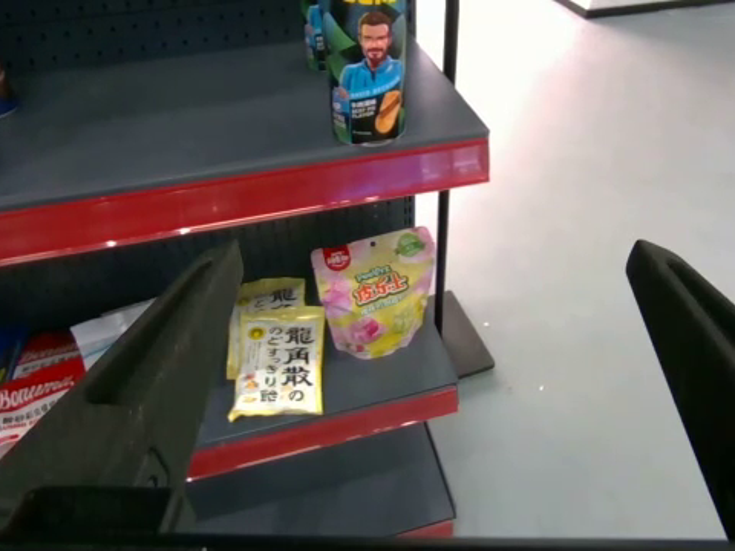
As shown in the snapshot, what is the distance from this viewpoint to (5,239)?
41.8 cm

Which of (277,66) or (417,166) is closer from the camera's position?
(417,166)

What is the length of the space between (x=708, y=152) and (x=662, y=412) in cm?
140.6

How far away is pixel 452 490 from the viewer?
1.183 metres

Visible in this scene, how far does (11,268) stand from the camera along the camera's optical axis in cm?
81.0

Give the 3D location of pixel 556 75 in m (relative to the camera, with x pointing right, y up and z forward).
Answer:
(0.987, 1.041, 2.594)

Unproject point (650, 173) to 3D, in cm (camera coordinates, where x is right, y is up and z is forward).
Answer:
(116.2, 41.9, 202.7)

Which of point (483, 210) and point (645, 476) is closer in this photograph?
point (645, 476)

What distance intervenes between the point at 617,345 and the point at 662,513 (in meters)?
0.473

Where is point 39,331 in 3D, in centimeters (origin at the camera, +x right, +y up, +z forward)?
(-54.7, -9.3, 88.0)

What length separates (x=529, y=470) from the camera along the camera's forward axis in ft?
3.961

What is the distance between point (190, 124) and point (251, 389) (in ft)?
1.317

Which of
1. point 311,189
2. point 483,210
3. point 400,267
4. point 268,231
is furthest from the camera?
point 483,210

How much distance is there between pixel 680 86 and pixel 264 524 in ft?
8.997

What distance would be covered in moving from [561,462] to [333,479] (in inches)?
22.03

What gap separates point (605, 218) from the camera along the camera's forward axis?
184.6 centimetres

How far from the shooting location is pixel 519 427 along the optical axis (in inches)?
50.58

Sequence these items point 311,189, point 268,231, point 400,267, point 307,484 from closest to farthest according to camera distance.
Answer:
1. point 311,189
2. point 400,267
3. point 268,231
4. point 307,484

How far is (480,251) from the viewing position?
174.1cm

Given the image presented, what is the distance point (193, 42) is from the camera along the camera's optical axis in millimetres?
637

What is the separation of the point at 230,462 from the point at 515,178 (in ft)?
5.382

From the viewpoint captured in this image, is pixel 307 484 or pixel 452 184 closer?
pixel 452 184

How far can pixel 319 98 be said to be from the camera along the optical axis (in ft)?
1.734
